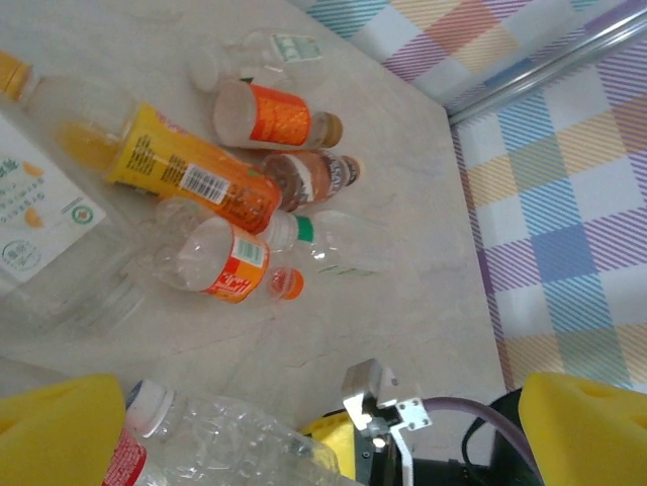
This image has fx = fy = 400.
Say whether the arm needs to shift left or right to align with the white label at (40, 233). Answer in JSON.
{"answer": "left"}
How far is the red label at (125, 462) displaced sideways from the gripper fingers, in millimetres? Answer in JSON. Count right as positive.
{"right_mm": -101}
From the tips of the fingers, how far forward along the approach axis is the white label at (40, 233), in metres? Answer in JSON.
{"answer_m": 0.129}
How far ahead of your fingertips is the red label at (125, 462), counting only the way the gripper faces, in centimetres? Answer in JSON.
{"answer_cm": 6.7}
